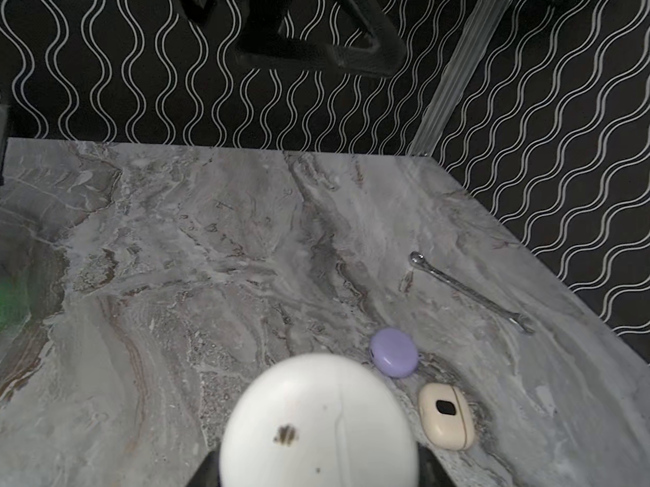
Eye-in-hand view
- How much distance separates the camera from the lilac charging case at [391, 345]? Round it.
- About 34 cm
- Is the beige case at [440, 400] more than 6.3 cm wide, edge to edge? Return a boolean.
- False
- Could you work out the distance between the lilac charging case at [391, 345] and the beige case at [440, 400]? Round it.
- About 6 cm
